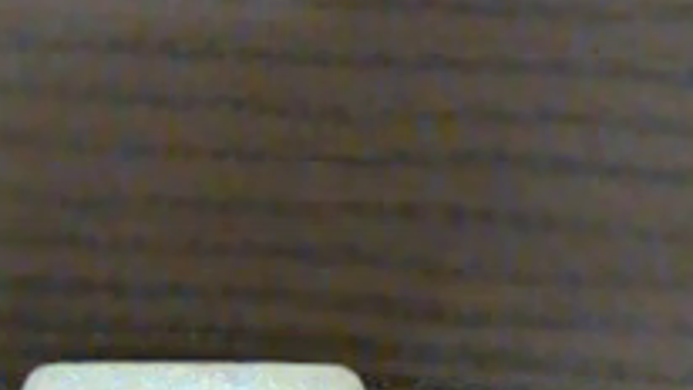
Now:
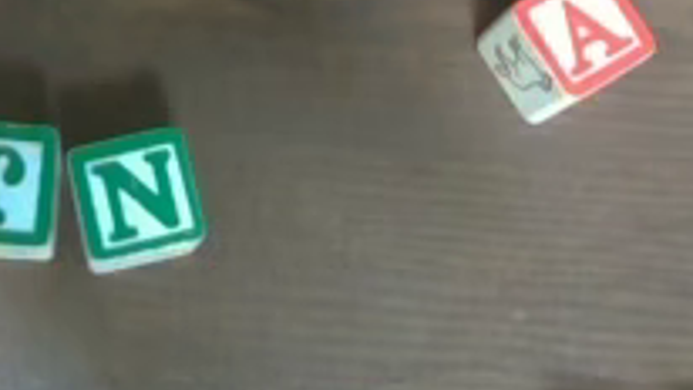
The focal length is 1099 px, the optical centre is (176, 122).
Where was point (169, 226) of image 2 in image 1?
out of view
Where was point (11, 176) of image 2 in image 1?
out of view
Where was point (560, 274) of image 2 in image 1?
out of view
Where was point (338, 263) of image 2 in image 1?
out of view
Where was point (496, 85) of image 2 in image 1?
out of view
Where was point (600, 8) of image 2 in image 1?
out of view
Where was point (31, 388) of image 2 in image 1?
out of view
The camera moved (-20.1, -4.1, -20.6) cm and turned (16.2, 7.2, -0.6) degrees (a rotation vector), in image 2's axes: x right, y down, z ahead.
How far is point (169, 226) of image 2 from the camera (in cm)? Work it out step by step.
Match in image 1: out of view, so can't triangulate
Depth ~ 26.8 cm
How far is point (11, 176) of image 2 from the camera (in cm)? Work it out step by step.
Match in image 1: out of view, so can't triangulate
Depth ~ 26.8 cm
